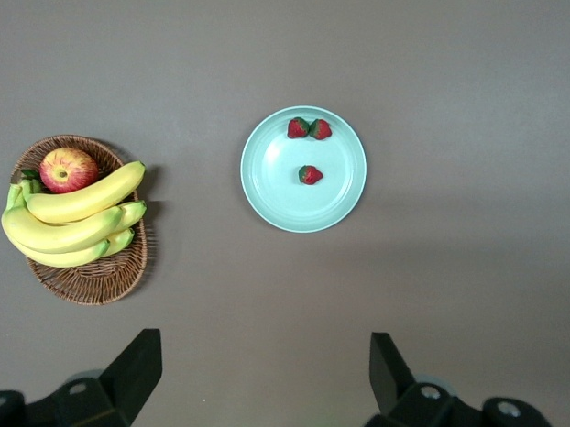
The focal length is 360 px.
[request] Could you estimate how far the strawberries @ [298, 128] is from the camera? Answer in cm.
[reply] 54.3 centimetres.
[request] camera to pixel [304, 22] distance pls
Answer in cm.
[reply] 55.1 centimetres.
[request] How far from the camera would you say pixel [138, 50] is? Answer in cm.
[reply] 55.9 centimetres.
[request] Work out how far the plate @ [268, 177] is from the camera's viewpoint. Answer in cm.
[reply] 58.4 centimetres.
